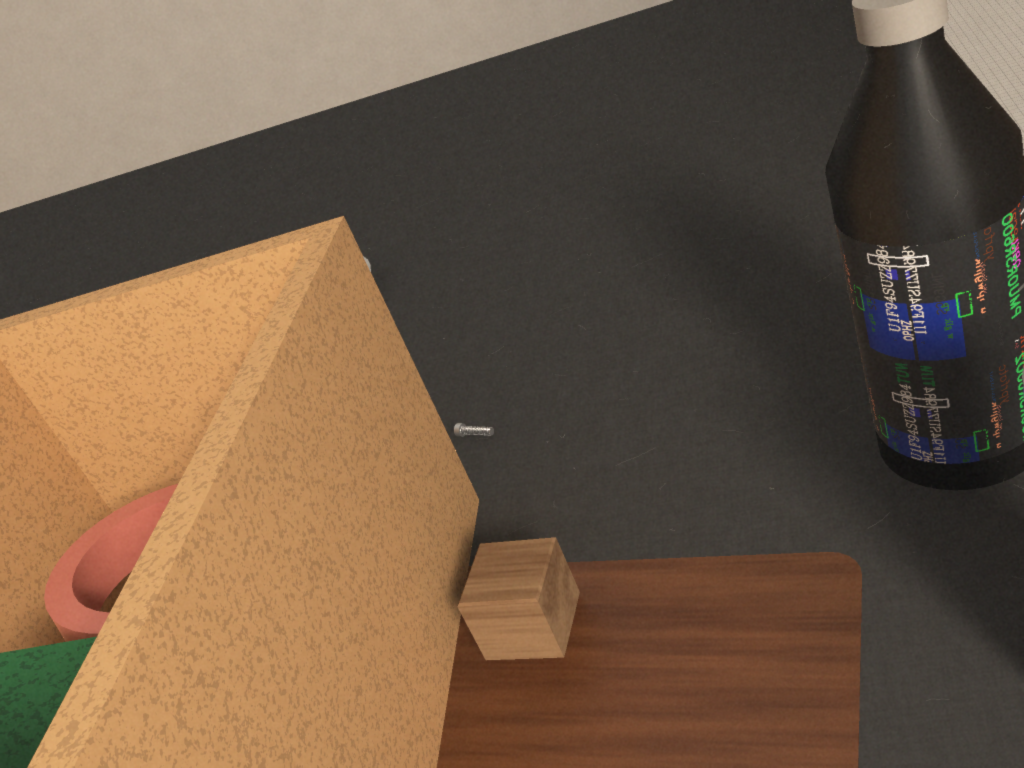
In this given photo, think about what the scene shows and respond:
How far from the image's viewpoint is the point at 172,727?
10.17 inches

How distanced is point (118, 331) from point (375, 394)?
135mm

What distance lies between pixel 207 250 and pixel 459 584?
64.2 centimetres

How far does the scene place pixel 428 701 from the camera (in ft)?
1.36

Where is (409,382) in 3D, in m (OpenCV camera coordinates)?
(-0.048, -0.001, 0.479)

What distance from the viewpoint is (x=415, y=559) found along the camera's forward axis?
0.44 metres

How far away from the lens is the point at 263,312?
0.47 m

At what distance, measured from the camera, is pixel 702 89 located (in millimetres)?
909

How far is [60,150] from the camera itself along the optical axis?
3477 millimetres

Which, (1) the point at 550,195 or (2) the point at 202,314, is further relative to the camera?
(1) the point at 550,195

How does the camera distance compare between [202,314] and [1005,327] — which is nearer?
[1005,327]

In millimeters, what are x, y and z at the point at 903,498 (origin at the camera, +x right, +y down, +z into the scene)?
(167, 49, 438)

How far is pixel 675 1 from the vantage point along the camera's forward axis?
3.808ft

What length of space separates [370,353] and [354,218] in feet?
1.74

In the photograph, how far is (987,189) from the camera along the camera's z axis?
358 mm

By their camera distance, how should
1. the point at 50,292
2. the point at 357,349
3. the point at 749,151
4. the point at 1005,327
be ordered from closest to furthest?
1. the point at 1005,327
2. the point at 357,349
3. the point at 749,151
4. the point at 50,292

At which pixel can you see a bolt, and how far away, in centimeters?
(472, 430), 58.3 centimeters

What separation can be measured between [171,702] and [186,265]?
0.25m

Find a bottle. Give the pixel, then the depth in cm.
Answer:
(933, 251), 36.9 cm
